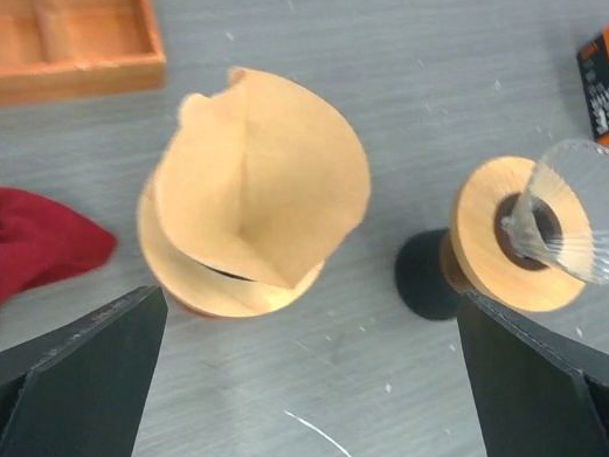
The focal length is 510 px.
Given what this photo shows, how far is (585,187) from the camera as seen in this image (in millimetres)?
366

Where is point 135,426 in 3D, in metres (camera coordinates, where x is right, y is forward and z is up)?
(-0.042, 0.126, -0.050)

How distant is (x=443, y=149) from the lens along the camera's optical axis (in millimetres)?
551

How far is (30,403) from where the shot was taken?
80 millimetres

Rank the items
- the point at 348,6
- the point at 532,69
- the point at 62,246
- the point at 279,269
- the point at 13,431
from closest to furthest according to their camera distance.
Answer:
the point at 13,431 → the point at 279,269 → the point at 62,246 → the point at 348,6 → the point at 532,69

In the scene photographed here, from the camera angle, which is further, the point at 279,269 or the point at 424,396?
the point at 424,396

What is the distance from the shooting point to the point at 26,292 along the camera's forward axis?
39.8 centimetres

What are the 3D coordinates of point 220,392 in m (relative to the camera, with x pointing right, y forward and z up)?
(-0.070, 0.418, -0.136)

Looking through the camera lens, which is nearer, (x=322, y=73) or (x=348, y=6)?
(x=322, y=73)

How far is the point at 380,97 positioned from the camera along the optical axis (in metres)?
0.55

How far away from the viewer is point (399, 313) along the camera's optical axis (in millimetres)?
481

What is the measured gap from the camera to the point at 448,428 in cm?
46.2

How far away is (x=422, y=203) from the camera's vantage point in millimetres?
523

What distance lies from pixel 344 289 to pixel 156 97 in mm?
251

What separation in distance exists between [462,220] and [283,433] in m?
0.23

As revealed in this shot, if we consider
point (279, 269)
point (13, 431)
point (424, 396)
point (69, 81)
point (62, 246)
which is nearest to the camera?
point (13, 431)

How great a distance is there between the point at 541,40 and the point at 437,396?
471 mm

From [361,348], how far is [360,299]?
0.149ft

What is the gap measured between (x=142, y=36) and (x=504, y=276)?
37.8 cm

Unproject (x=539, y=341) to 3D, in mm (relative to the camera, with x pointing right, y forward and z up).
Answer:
(47, 98, -23)

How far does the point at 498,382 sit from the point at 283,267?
5.94 inches

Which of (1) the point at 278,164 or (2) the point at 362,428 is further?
(2) the point at 362,428

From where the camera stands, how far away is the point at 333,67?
541mm
